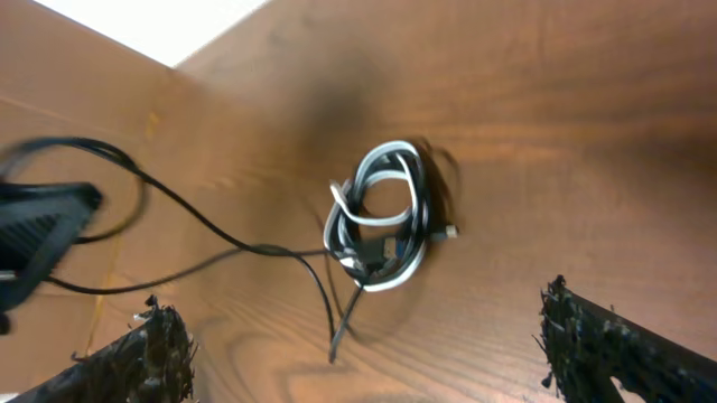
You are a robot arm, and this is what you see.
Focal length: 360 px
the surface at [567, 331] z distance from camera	8.4 cm.
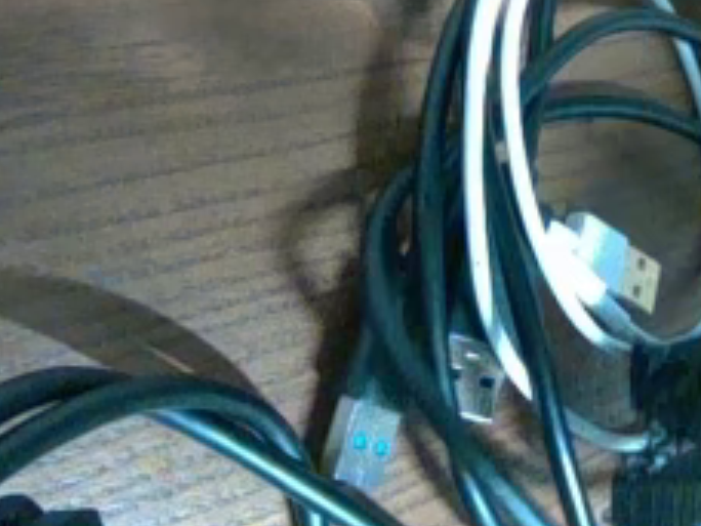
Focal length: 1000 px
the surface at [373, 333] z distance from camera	16.8 cm.
